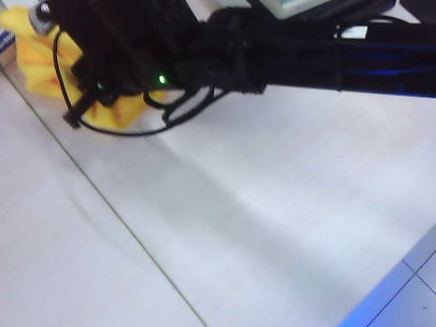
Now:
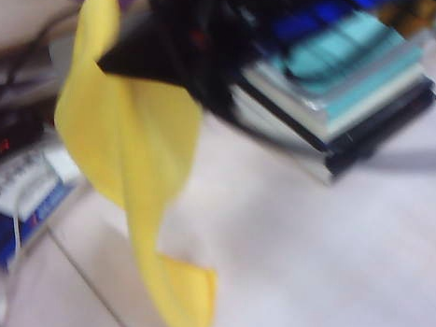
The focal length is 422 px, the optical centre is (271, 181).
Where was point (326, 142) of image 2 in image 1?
[278, 17]
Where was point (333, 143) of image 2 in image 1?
[286, 20]
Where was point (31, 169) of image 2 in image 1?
out of view
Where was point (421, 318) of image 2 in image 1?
[341, 182]
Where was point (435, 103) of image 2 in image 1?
[395, 1]
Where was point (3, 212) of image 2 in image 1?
out of view
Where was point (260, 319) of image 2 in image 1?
[197, 166]
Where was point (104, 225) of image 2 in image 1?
hidden
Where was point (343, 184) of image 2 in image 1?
hidden
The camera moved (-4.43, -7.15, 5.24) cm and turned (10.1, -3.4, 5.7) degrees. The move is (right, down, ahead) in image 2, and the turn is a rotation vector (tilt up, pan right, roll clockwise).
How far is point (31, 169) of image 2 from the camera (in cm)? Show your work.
Match in image 1: out of view, so can't triangulate
Estimated depth ~ 53.5 cm
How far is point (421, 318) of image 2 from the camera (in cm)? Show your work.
Match in image 1: (341, 182)
Lens distortion: small
Without the rotation = (341, 182) rotated by (-10.1, 3.4, -5.7) degrees = (372, 249)
Shift in y = 249 - 318 = -69 px
Pixels from centre = 249 - 181 = 68 px
Depth = (focal length * move down - pixels from centre * move ahead) / shift = (422 * (-7.15) - 68 * 5.24) / (-69) = (-3017.3 - 356.32) / (-69) = -3373.62 / (-69) = 48.9 cm
